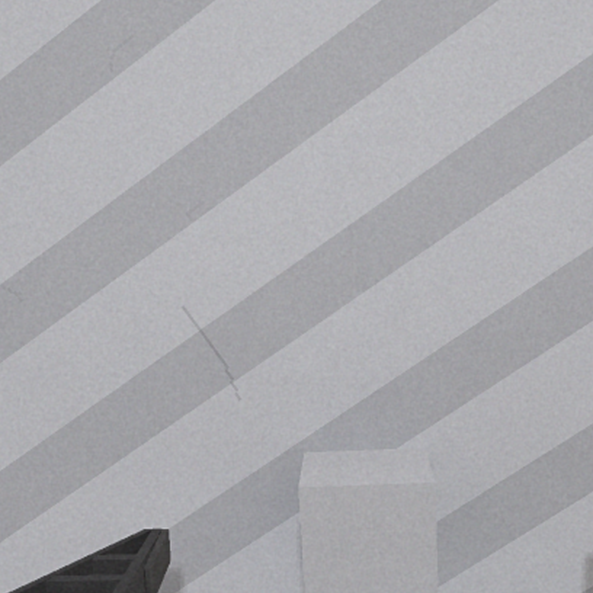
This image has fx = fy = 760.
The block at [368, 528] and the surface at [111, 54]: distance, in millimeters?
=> approx. 97 mm
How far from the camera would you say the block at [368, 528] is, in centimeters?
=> approx. 13.1 cm
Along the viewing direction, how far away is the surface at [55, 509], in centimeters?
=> approx. 15.4 cm
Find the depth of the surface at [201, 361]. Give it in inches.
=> approx. 5.8 in
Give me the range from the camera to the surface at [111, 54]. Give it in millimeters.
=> approx. 141 mm
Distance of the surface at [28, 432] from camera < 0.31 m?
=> yes
